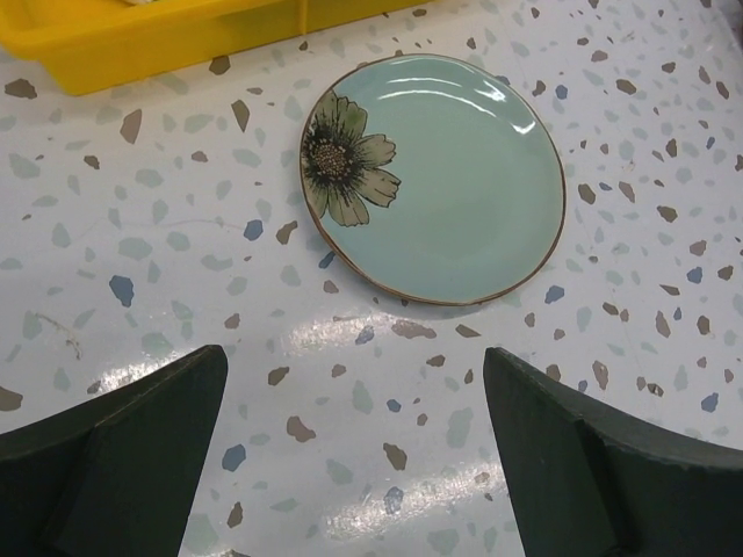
fingertip-to-yellow tray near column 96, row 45 lateral offset (cm; use signs: + is right): -16
fingertip-to-pale green flower plate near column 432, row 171 lateral offset (cm; use signs: + is right): 5
the pale green flower plate camera distance (cm): 35
